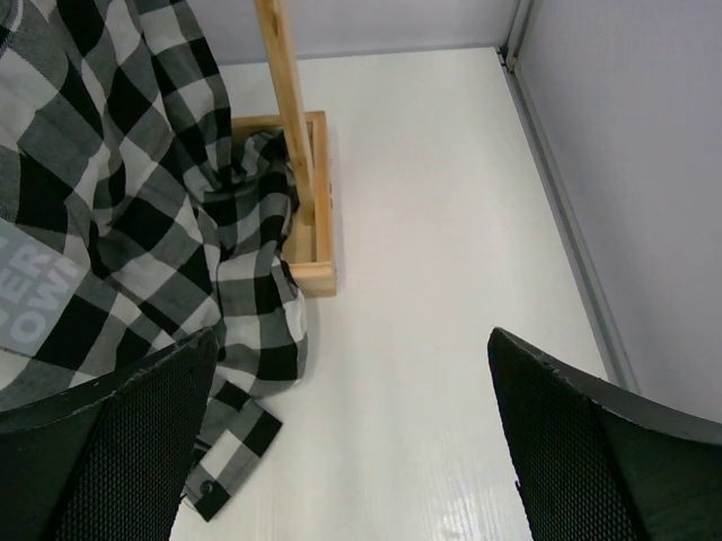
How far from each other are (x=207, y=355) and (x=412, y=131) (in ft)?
1.767

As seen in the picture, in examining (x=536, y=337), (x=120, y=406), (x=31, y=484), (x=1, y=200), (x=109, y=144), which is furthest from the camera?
(x=536, y=337)

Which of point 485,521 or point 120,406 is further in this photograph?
point 485,521

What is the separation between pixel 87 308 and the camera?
247 millimetres

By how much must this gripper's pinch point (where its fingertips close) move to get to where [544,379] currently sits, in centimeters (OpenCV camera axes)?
(4.8, 0.5, -4.4)

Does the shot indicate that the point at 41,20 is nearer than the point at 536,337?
Yes

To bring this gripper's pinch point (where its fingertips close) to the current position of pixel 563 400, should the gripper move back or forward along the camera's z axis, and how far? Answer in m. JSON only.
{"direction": "back", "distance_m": 0.054}

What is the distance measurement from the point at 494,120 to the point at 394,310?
0.328m

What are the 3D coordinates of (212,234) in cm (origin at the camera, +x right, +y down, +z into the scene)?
(-15.5, -4.1, 46.1)

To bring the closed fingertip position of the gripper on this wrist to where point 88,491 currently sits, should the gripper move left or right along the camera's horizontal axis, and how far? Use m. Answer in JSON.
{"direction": "left", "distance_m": 0.045}

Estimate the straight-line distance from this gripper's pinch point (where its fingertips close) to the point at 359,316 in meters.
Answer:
0.335

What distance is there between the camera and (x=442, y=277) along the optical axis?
50.4cm

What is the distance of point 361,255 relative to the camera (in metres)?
0.520

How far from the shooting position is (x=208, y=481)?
0.402 meters

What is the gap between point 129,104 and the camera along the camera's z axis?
369 mm

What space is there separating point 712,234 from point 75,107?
0.476 meters

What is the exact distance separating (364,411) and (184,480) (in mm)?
326

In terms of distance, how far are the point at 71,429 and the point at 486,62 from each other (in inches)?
29.33

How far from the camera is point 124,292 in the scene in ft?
1.264

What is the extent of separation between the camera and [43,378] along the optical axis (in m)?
0.225

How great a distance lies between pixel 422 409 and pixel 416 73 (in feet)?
1.638

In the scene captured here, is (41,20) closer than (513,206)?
Yes

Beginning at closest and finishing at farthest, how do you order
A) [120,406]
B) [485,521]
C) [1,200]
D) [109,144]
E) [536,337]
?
[120,406]
[1,200]
[109,144]
[485,521]
[536,337]

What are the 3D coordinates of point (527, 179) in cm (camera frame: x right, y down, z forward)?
(21.5, -12.2, 56.9)

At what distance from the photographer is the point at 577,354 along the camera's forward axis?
458 mm

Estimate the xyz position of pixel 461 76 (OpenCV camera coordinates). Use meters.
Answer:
(0.153, -0.301, 0.668)

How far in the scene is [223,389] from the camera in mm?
412
